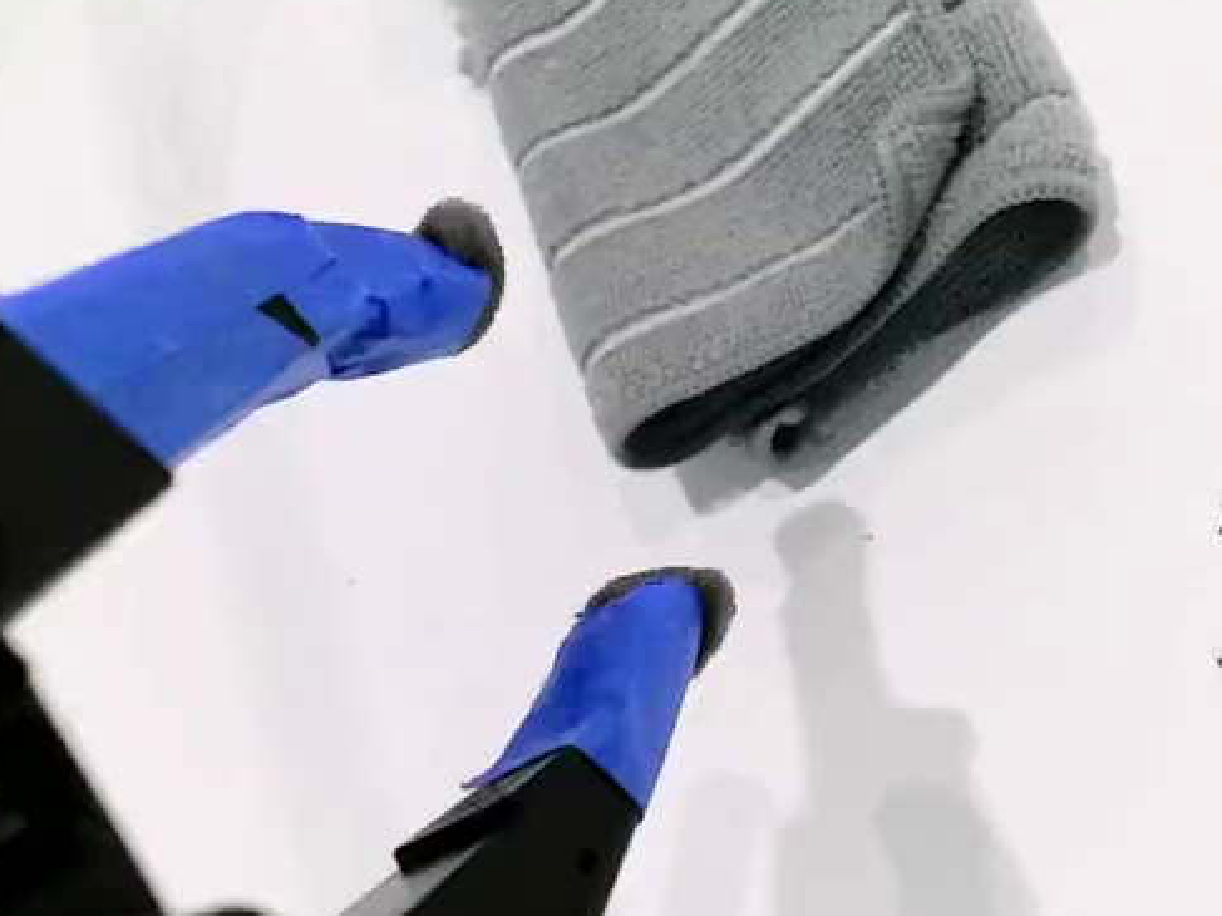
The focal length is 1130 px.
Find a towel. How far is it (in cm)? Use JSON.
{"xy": [738, 116], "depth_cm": 19.2}
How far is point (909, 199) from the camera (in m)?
0.177
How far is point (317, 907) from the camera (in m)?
0.256
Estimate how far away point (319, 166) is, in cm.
27.7
